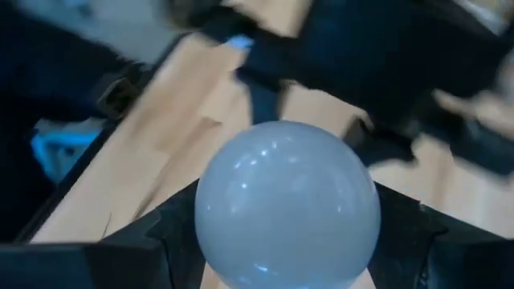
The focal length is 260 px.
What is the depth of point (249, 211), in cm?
7.0
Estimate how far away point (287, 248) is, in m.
0.07
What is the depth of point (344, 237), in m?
0.07
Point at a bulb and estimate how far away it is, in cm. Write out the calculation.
Pixel: (287, 204)
Opposite edges: (195, 205), (379, 205)
Size in the image = 379 - 195 = 184 px
True size: about 5.3 cm
Distance = focal length * true size / size in the image = 260 * 5.3 / 184 = 7.5 cm
